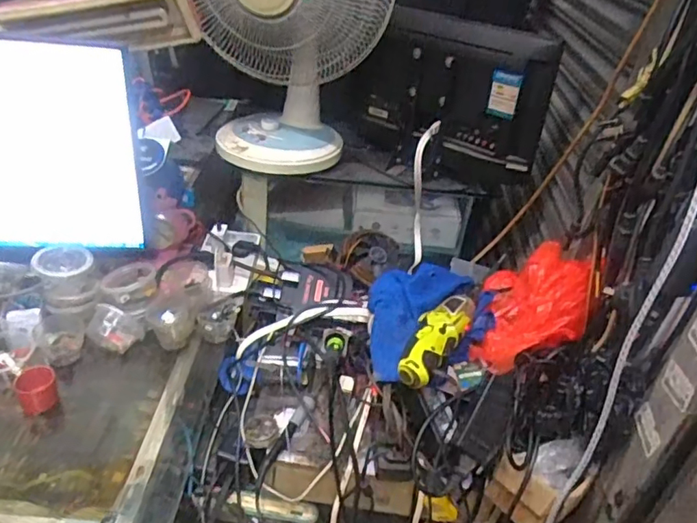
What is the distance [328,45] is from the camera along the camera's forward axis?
109.7 cm

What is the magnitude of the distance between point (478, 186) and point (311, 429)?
2.299 feet

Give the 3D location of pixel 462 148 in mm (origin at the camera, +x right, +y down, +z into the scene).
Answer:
(250, -248, 1201)

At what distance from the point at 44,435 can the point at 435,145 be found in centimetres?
91.2

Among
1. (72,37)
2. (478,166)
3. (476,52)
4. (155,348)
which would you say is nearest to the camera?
(72,37)

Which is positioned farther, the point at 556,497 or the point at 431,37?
the point at 431,37

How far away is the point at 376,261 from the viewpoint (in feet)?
3.180

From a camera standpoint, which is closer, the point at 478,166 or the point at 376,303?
the point at 376,303

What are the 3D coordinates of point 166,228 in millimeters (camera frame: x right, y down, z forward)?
(-324, -59, 976)

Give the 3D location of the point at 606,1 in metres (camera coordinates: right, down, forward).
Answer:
(0.501, -0.503, 1.062)

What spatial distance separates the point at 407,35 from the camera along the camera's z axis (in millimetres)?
1186

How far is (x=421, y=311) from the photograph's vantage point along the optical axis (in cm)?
81.6

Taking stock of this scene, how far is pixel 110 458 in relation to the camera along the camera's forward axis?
771mm

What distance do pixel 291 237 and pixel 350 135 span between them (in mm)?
303

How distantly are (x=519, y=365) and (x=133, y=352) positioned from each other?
58.3 centimetres

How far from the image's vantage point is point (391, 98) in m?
1.272

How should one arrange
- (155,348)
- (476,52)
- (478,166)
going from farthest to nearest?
(478,166)
(476,52)
(155,348)

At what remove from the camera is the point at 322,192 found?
4.450 ft

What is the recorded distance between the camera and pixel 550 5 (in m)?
1.526

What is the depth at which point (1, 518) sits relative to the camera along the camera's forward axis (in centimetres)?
60.6

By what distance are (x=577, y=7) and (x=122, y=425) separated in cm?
128.2

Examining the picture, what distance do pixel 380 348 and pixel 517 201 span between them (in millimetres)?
611

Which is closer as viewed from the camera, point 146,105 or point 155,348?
point 155,348
